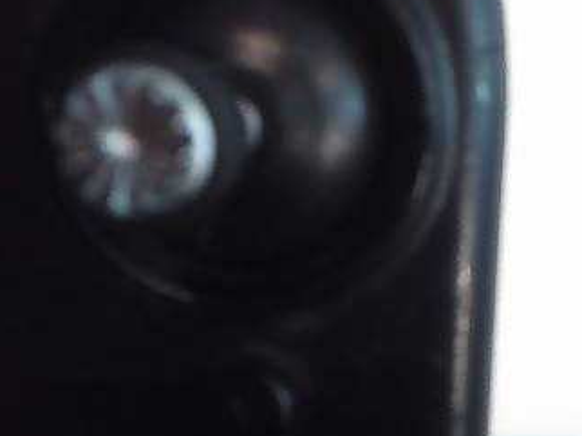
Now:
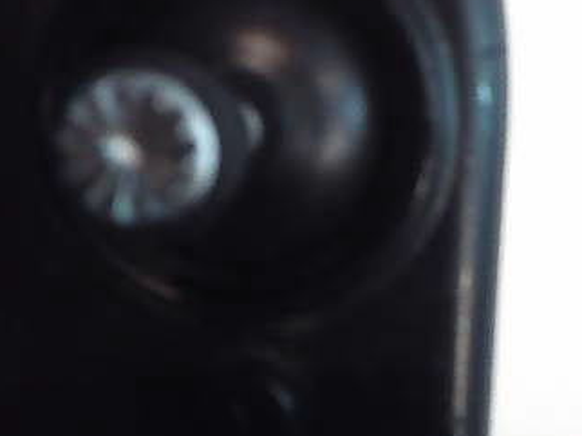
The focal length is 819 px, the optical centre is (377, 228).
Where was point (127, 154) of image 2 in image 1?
[124, 147]
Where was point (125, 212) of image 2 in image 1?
[122, 204]
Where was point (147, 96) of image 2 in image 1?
[144, 88]
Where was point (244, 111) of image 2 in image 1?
[242, 106]
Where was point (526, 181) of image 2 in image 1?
[524, 172]
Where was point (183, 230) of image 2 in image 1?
[176, 222]
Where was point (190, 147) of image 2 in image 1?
[186, 139]
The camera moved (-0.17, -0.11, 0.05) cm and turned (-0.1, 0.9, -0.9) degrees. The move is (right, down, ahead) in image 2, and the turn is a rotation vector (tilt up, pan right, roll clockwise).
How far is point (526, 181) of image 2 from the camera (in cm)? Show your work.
Same point in image 1: (524, 172)
Lens distortion: small
Without the rotation = (524, 172) rotated by (0.1, -0.9, 0.9) degrees = (512, 173)
Parallax in x = 512 − 526 = -14 px
Pixels from centre = 512 − 377 = 135 px
Depth = (focal length × move right − pixels from centre × move ahead) ÷ parallax = (819 × (-0.17) − 135 × 0.05) ÷ (-14) = (-139.23 − 6.75) ÷ (-14) = -145.98 ÷ (-14) = 10.4 cm
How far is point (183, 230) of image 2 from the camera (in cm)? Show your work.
Same point in image 1: (176, 222)
Lens distortion: small
Without the rotation = (176, 222) rotated by (0.1, -0.9, 0.9) degrees = (162, 217)
Parallax in x = 162 − 183 = -21 px
Pixels from centre = 162 − 377 = -215 px
Depth = (focal length × move right − pixels from centre × move ahead) ÷ parallax = (819 × (-0.17) − (-215) × 0.05) ÷ (-21) = (-139.23 − (-10.75)) ÷ (-21) = -128.48 ÷ (-21) = 6.1 cm
